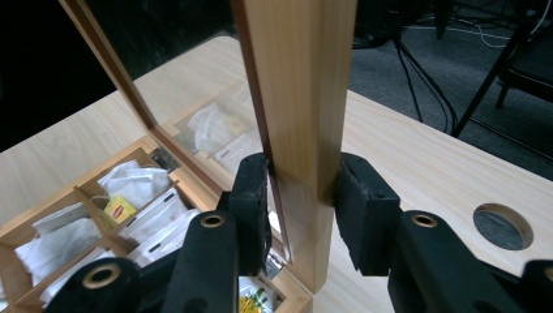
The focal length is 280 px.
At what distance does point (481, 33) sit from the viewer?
5.321 feet

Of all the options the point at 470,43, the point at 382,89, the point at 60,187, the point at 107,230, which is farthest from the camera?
the point at 470,43

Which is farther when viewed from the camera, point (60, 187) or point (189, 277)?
point (60, 187)

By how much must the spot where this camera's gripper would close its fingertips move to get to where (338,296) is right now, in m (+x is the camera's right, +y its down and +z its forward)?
(0.047, 0.118, 0.138)

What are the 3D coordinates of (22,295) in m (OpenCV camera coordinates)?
(-0.182, 0.100, 0.203)

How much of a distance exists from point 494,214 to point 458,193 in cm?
3.7

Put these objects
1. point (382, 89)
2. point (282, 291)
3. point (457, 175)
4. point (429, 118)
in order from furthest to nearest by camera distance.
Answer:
point (382, 89), point (429, 118), point (457, 175), point (282, 291)

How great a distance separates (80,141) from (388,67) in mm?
1475

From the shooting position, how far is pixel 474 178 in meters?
0.314

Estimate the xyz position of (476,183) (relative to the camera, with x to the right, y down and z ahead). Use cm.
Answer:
(22.1, 3.0, 31.0)

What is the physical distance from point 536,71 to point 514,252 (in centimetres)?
74.6

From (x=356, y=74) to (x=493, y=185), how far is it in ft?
4.208

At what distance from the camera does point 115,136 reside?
1.356ft

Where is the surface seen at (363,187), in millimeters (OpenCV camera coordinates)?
(24, 9, 79)

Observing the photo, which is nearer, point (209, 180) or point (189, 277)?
point (189, 277)

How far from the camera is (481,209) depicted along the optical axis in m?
0.292

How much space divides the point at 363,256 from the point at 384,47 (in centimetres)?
178.2

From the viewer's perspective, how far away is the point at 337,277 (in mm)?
261

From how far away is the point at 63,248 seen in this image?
0.749 feet

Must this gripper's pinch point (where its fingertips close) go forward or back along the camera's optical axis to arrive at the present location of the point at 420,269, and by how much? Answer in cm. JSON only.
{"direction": "back", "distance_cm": 5.6}

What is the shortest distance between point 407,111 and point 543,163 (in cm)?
50.8

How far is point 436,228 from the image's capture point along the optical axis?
0.065 meters

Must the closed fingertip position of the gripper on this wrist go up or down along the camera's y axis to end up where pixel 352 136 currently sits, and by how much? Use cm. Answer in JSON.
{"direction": "up", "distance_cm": 3.2}

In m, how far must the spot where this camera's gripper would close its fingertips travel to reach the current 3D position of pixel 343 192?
0.025

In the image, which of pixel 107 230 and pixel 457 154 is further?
pixel 457 154

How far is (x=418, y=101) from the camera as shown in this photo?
1318mm

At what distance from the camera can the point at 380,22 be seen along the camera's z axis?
1.511 metres
